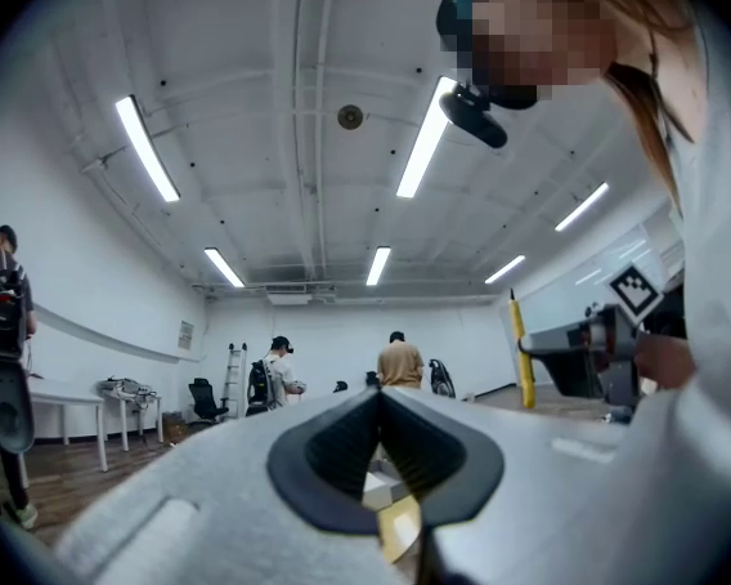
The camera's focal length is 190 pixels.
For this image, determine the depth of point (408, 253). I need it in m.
The depth is 4.12m.
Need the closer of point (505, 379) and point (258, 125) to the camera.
Point (258, 125), it seems.
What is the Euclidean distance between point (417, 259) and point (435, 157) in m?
2.47m or so.
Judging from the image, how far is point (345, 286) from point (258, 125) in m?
Approximately 3.32m.
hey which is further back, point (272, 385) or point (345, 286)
point (345, 286)
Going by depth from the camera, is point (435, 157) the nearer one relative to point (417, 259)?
yes
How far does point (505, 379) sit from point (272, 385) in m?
About 5.41m apart.
